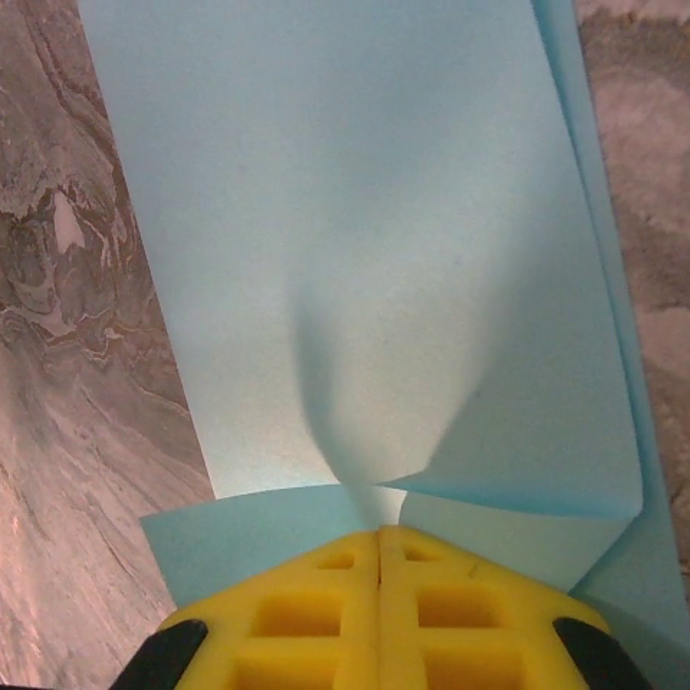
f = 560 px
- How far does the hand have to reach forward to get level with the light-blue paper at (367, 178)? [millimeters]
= 20
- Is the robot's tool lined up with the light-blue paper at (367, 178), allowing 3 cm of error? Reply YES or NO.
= NO
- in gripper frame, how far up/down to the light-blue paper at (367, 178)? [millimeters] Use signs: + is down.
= -58
